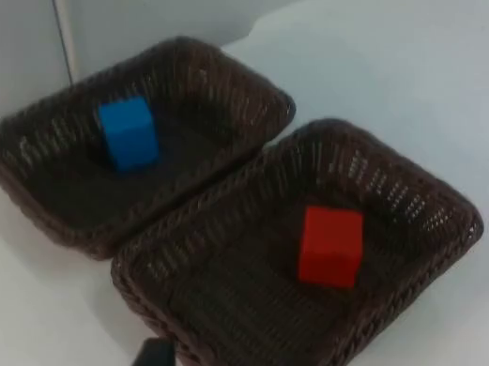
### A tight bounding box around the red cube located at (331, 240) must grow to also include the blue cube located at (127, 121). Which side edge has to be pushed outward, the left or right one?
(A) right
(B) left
(B) left

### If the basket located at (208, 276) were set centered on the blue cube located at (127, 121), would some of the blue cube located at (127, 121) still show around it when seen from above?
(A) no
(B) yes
(A) no

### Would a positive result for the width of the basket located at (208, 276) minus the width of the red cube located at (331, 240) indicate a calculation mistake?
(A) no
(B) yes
(A) no

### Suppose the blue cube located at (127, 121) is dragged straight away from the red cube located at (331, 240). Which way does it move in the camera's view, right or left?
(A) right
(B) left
(B) left

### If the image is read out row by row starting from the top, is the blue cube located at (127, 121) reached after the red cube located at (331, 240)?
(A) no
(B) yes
(A) no

